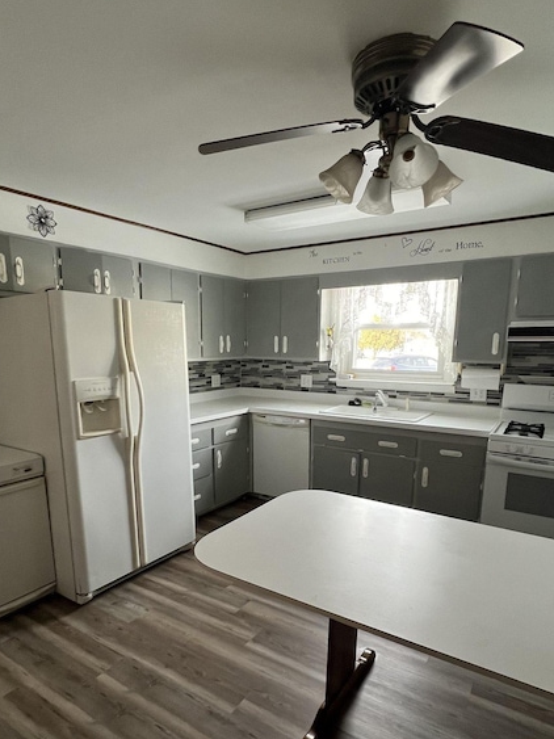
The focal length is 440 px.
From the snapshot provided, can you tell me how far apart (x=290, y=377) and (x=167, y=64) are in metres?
3.19

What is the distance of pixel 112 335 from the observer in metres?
2.56

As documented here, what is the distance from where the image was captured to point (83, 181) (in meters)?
2.61

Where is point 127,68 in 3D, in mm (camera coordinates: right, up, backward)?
(-475, 931, -1559)

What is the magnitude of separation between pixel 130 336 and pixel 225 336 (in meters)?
1.70

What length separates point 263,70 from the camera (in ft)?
5.19

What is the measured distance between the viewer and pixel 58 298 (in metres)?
2.33

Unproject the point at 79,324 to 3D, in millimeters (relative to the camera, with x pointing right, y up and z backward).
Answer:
(-1053, 203, -2397)

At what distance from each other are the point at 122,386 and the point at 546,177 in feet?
8.48

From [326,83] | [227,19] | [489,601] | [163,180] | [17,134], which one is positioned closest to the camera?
[489,601]

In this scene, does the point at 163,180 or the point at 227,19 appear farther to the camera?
the point at 163,180

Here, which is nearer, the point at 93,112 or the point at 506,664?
the point at 506,664

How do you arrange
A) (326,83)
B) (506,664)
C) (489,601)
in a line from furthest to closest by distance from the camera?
1. (326,83)
2. (489,601)
3. (506,664)

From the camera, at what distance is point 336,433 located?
3.53 m

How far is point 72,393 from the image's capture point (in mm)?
2354

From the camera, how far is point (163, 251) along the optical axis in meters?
3.67

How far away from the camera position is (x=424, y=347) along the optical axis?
12.5ft

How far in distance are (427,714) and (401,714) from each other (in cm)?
11

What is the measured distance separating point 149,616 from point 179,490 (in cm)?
88

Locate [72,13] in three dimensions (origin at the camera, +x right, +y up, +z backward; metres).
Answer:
(-0.54, 0.92, -1.32)

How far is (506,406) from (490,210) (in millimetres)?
1366

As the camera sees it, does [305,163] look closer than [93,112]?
No

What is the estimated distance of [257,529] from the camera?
4.84ft
